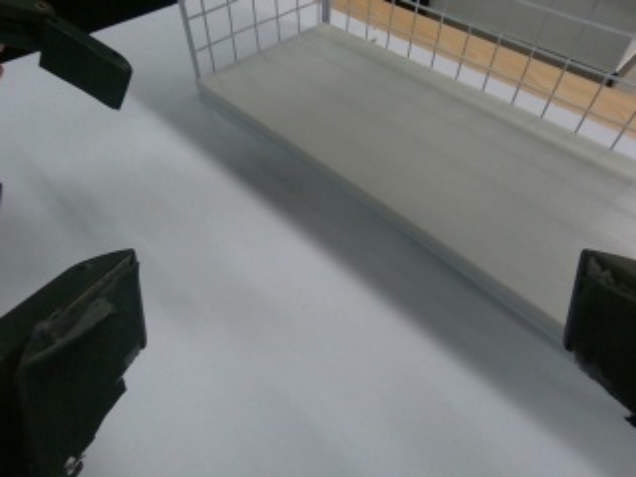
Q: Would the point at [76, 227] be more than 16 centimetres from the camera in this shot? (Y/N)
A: Y
